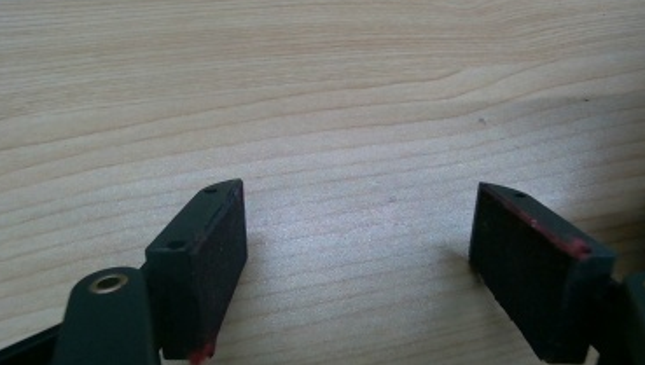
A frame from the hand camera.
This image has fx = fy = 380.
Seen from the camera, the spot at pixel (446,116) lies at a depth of fourteen centimetres.
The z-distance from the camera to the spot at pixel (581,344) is seven centimetres.
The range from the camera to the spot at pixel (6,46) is fifteen centimetres.
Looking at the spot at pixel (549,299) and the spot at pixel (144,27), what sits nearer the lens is the spot at pixel (549,299).
